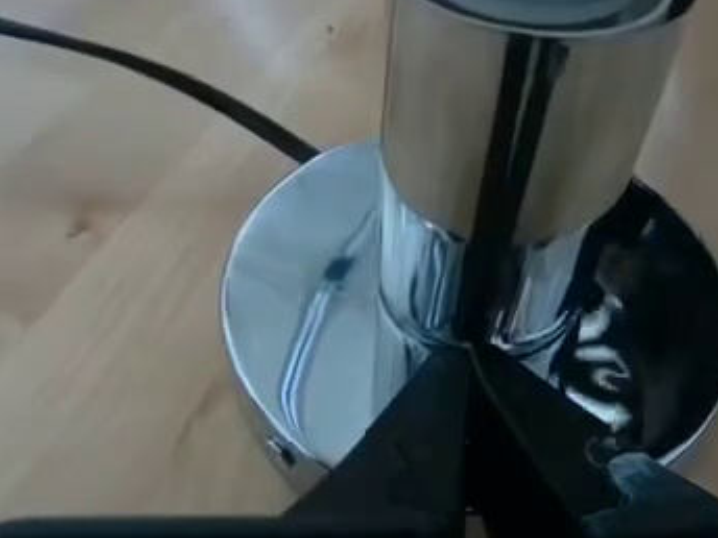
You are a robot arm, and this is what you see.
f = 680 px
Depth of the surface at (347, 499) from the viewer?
2.4 inches

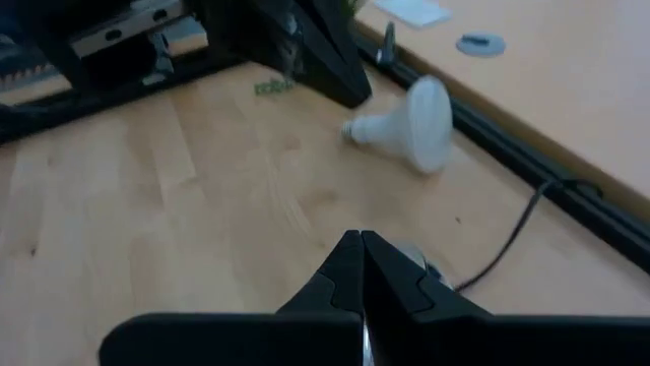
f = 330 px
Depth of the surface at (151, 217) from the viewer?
14.1 inches

